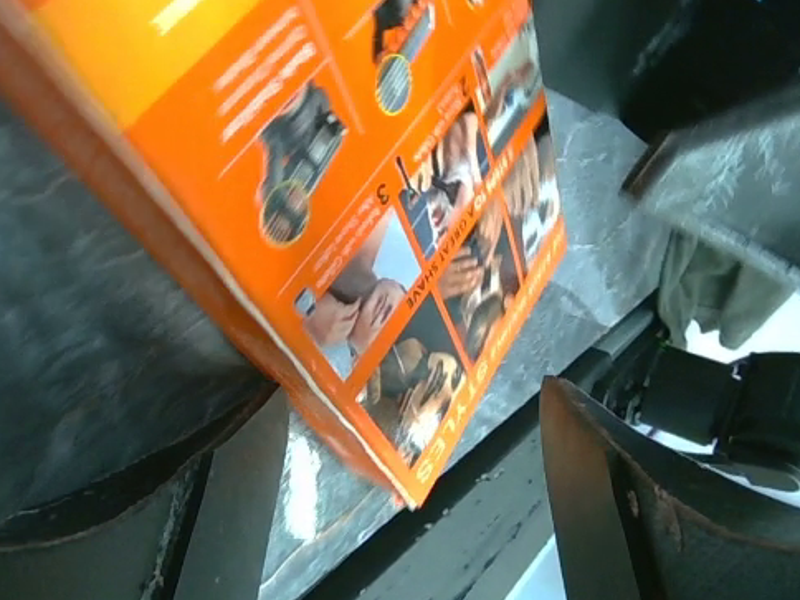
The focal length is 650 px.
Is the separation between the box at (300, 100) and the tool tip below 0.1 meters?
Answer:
Yes
